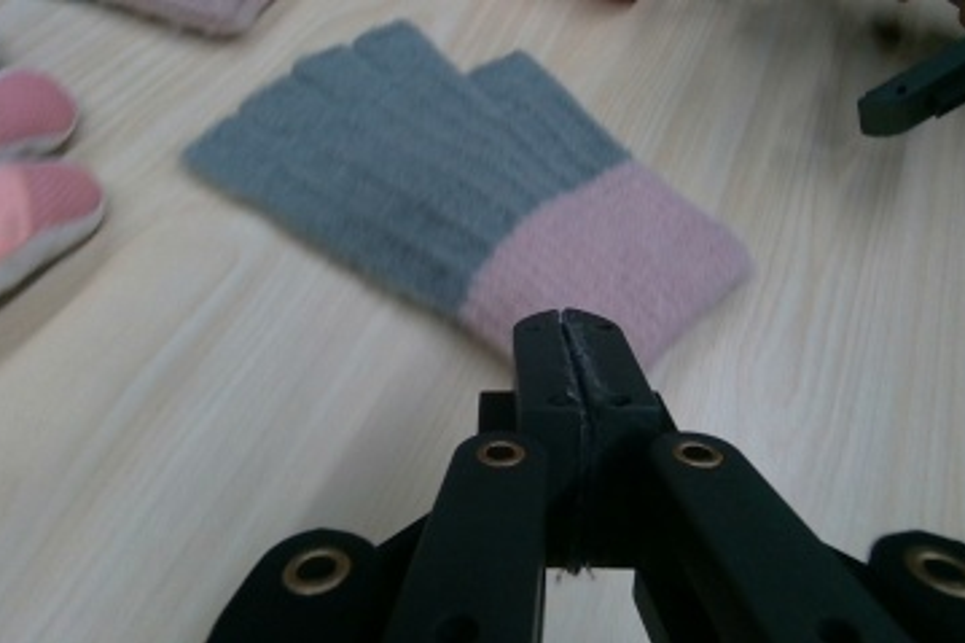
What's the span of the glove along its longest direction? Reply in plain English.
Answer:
I'd put the glove at 16.3 cm.
